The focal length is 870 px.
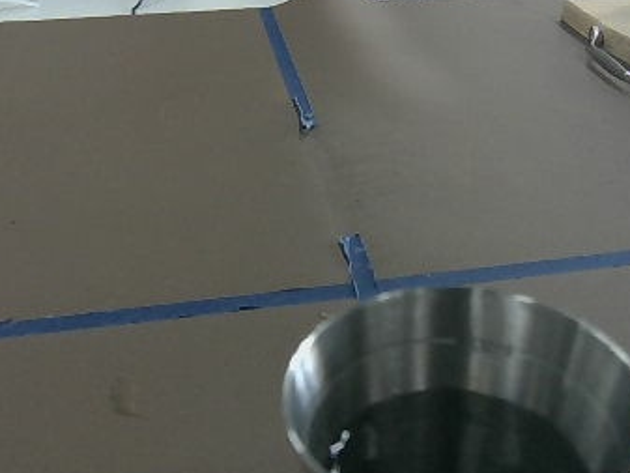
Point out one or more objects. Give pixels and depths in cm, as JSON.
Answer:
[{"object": "wine", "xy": [464, 460], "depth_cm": 13.8}]

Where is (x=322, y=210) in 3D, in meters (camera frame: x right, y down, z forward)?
(0.004, -0.012, 0.399)

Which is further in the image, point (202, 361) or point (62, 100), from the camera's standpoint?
point (62, 100)

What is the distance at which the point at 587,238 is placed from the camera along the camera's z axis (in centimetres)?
37.0

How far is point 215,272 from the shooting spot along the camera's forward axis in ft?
1.17

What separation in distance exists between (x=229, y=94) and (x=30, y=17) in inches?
23.70

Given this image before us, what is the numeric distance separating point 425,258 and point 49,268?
155 mm

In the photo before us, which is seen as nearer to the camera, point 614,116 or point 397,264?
point 397,264

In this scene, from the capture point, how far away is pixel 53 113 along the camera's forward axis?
50.7 cm

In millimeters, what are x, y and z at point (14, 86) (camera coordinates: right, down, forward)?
(-185, -93, 544)

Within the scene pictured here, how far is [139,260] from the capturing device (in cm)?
36.7

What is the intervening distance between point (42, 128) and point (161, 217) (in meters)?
0.13

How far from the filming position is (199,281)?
1.157ft

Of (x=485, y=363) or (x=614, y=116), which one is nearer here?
(x=485, y=363)

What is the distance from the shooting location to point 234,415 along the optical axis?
284mm

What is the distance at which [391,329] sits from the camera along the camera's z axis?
135 mm

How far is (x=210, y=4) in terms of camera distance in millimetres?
1068

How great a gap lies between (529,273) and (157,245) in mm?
157
